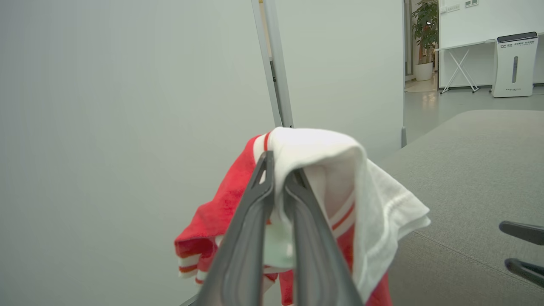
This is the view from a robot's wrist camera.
Query: What is the Euclidean distance between the spot at pixel x=467, y=104 and the spot at pixel x=366, y=26? Use centimetres. Digits only.
Result: 245.1
Query: Which is closer to the camera if you compare the spot at pixel x=374, y=109 and the spot at pixel x=62, y=223?
Result: spot at pixel x=62, y=223
Query: From where the camera stands, is the spot at pixel x=147, y=135 or the spot at pixel x=425, y=97 closer?
Result: spot at pixel x=147, y=135
Query: Tell me the distance between the camera and the spot at pixel x=467, y=104. Use centimetres. Digits only.
Result: 246.2
Query: Tell me how far into the scene the spot at pixel x=366, y=26 sits, measured from the camera. Use centimetres. Digits only.
Result: 96.0
Query: Under 200cm from the camera, the spot at pixel x=246, y=126? Reply YES or NO.
Result: YES
